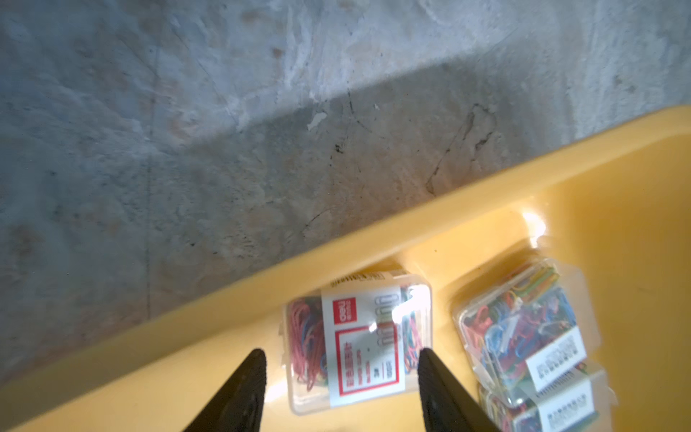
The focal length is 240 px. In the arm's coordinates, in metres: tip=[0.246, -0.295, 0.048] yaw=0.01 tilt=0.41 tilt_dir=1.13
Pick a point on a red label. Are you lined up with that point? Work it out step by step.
Red label: at (344, 306)
Where the gripper would land: (336, 340)
Offset right in the image ≈ 0.003 m
Offset up in the image ≈ 0.014 m
Image right, in the arm's axes = (cos(yaw), sin(yaw)) = (cos(0.01), sin(0.01)) = (1.000, 0.010)
Image up, in the arm's axes = (-sin(yaw), cos(yaw)) = (-0.010, 1.000)
Move = offset right × image right + offset up × image up = 0.003 × (1.000, 0.010) + 0.014 × (-0.010, 1.000) = (0.003, 0.014) m
New position = tip + move = (0.246, -0.295) + (0.003, 0.014) = (0.249, -0.281) m
Distance to move = √(0.003² + 0.014²) = 0.014 m
Lined up (within 0.02 m)? 0.014 < 0.02, so yes
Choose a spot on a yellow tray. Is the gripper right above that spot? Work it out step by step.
Yellow tray: at (603, 194)
Where the gripper would land: (336, 340)
Offset right in the image ≈ 0.134 m
Offset up in the image ≈ 0.059 m
Image right, in the arm's axes = (cos(yaw), sin(yaw)) = (cos(0.01), sin(0.01)) = (1.000, 0.010)
Image up, in the arm's axes = (-sin(yaw), cos(yaw)) = (-0.010, 1.000)
Move = offset right × image right + offset up × image up = 0.134 × (1.000, 0.010) + 0.059 × (-0.010, 1.000) = (0.133, 0.060) m
New position = tip + move = (0.246, -0.295) + (0.133, 0.060) = (0.379, -0.235) m
Distance to move = √(0.133² + 0.060²) = 0.146 m
Lined up (within 0.02 m)? 0.146 ≥ 0.02, so no
